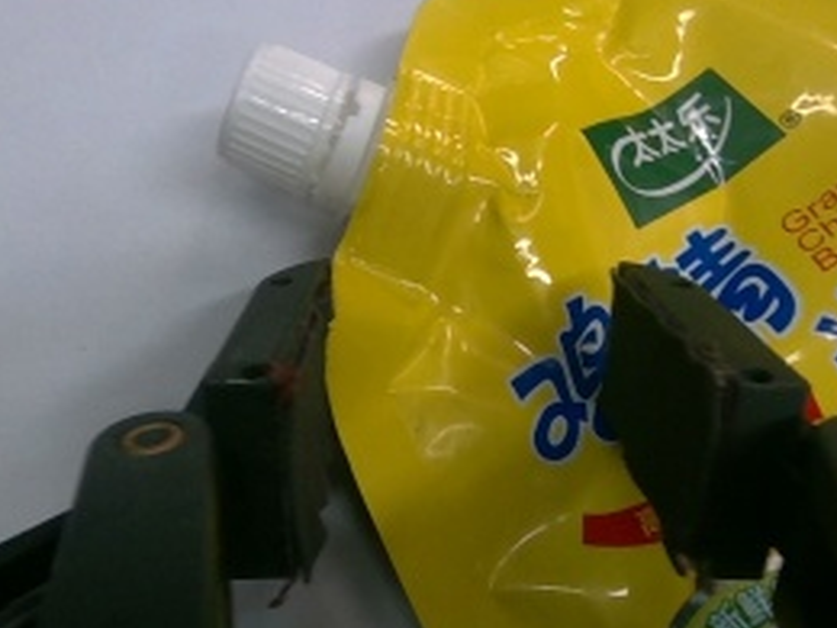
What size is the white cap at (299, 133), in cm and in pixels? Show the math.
Real size ≈ 2.0 cm
Edge pixels: (280, 184), (326, 67)
Size in the image = sqrt((326 - 280)^2 + (184 - 67)^2) = 126 px
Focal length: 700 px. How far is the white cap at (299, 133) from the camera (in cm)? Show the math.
Depth = focal length * real size / size in the image = 700 * 2.0 / 126 = 11.1 cm
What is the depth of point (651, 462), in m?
0.08
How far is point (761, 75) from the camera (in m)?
0.11
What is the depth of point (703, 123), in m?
0.10
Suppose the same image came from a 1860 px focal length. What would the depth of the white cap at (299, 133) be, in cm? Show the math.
Depth = focal length * real size / size in the image = 1860 * 2.0 / 126 = 29.5 cm
